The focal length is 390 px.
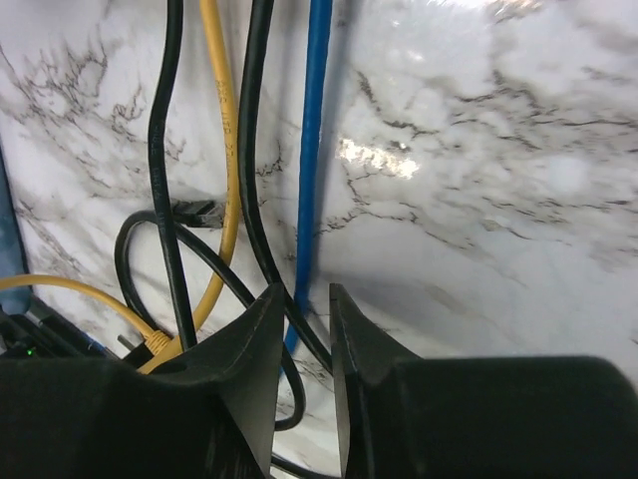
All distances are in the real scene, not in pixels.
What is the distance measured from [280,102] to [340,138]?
0.026 metres

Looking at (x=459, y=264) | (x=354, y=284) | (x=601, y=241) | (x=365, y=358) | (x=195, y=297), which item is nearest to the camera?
(x=365, y=358)

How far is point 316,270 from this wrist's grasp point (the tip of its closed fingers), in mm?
15

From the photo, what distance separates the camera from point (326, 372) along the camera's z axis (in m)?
0.184

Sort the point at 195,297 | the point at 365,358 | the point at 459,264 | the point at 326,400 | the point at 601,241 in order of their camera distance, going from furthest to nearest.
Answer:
the point at 195,297
the point at 326,400
the point at 459,264
the point at 601,241
the point at 365,358

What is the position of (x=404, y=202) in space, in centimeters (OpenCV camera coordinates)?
(2.7, -1.3, 13.0)

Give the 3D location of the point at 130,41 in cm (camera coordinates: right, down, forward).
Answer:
(-8.2, -8.5, 16.5)

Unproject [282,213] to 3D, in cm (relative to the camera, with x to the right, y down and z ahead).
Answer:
(-1.6, -1.2, 15.9)

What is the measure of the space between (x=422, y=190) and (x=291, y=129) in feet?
0.170

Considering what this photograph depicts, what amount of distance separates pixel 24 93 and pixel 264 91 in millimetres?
175

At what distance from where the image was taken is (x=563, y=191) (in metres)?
0.105

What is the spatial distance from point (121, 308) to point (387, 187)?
20.3 centimetres

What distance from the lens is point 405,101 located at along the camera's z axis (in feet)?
0.384

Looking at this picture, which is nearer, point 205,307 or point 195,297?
point 205,307

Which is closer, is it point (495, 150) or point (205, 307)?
point (495, 150)

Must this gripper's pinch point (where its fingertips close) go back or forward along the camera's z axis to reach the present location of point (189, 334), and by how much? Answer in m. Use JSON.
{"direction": "forward", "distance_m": 0.026}

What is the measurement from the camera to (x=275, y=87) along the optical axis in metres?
0.138

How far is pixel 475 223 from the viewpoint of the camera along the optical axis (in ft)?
0.396

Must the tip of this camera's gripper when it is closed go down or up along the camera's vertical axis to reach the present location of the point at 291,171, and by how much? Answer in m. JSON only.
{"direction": "up", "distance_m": 0.046}

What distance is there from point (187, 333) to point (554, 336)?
0.470 feet

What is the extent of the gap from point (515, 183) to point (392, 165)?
3.7 centimetres

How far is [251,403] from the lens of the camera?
90mm

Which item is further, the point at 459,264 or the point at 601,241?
the point at 459,264

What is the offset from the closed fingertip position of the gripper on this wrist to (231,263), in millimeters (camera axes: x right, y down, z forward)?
(-37, -9, 39)

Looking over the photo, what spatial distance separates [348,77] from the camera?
0.404 feet

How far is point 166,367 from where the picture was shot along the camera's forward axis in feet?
0.238

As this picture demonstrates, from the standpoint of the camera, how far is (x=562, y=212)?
107 millimetres
